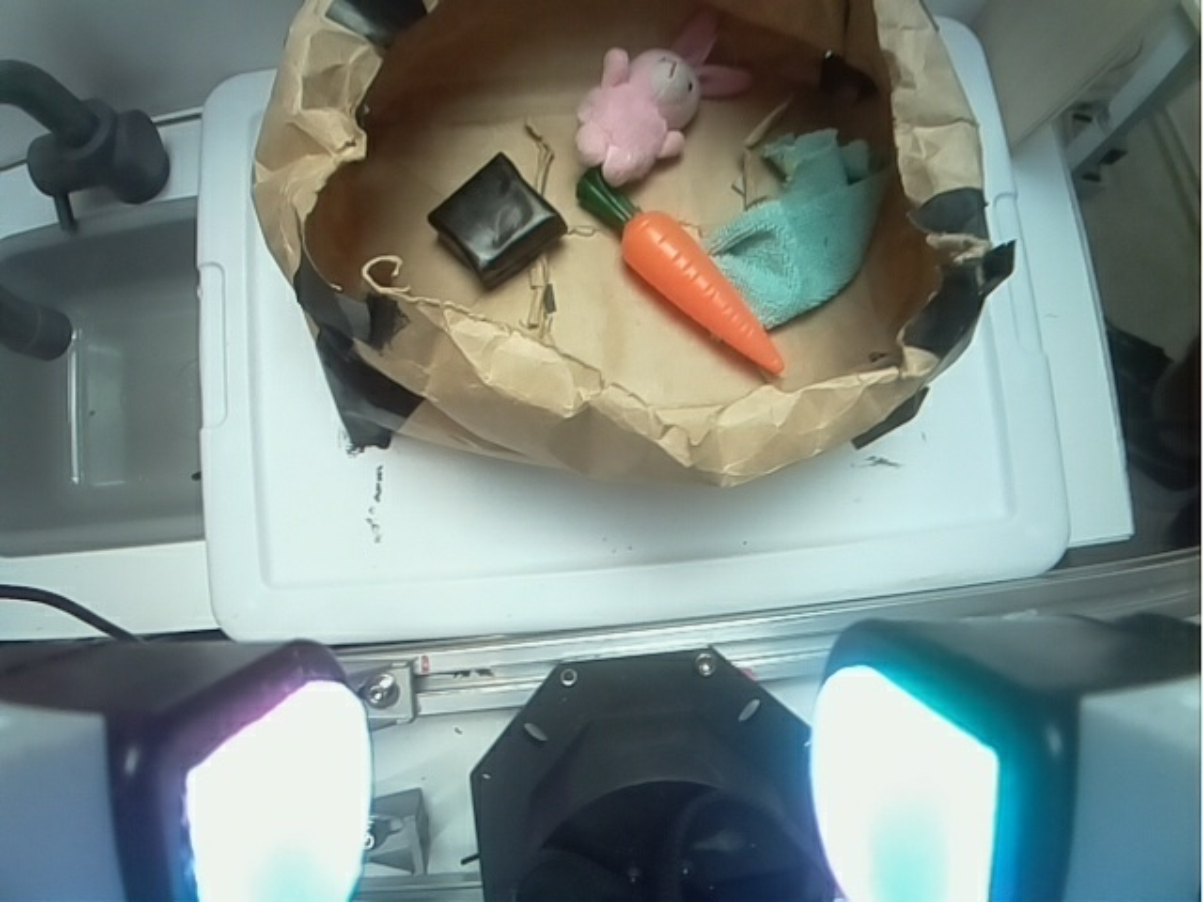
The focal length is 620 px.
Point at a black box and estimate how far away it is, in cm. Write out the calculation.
Position in the image: (497, 218)
Endpoints: (457, 258), (535, 190)
Size in pixels = √((535 - 457)² + (258 - 190)²) = 103 px
True size ≈ 4.6 cm
Depth = focal length × true size / size in pixels = 620 × 4.6 / 103 = 27.7 cm
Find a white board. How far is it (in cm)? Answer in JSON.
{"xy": [621, 536], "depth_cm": 28.9}
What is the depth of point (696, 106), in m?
0.288
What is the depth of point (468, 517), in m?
0.292
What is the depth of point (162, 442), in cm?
33.1
